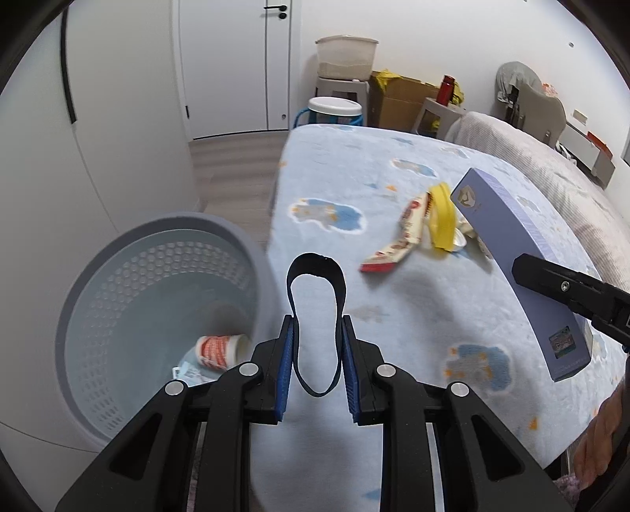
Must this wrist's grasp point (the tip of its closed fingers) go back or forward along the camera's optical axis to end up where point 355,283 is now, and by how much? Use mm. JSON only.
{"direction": "forward", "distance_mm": 88}

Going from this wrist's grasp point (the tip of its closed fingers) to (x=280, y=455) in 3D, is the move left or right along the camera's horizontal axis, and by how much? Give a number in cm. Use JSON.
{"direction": "left", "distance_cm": 2.3}

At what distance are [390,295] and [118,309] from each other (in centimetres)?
34.2

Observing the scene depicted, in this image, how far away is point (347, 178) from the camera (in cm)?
33.8

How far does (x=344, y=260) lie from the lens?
0.775 ft

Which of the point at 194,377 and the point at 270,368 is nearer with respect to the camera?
the point at 270,368

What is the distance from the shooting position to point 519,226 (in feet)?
0.345

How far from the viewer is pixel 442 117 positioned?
37.74 inches

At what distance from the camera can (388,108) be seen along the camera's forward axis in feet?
3.958

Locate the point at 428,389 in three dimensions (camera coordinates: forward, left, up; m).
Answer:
(0.070, -0.039, -0.042)

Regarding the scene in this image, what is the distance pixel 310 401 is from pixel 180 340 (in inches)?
12.55

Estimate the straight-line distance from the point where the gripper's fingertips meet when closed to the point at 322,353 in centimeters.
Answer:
5.4

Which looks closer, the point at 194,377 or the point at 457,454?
the point at 457,454

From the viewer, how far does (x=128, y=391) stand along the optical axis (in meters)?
0.227

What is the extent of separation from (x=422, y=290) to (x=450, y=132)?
1090 mm

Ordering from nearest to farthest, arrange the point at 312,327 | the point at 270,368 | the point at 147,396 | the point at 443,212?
the point at 270,368 → the point at 312,327 → the point at 443,212 → the point at 147,396

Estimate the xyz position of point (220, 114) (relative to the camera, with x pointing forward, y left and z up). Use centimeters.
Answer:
(145.3, 72.0, 116.8)

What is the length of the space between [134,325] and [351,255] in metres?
0.319

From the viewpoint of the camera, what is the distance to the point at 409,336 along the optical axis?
7.34 inches

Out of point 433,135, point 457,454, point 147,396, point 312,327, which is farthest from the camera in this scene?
point 433,135

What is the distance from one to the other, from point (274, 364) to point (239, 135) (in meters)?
1.945

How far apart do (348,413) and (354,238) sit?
0.574ft

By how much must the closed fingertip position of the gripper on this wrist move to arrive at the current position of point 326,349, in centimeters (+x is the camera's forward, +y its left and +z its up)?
(4.7, -0.8, -2.7)

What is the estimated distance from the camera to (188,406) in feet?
0.201

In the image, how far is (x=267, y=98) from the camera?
140.5cm

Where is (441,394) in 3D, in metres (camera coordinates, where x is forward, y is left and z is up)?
(0.067, -0.043, -0.043)

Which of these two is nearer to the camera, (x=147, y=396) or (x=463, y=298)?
(x=463, y=298)
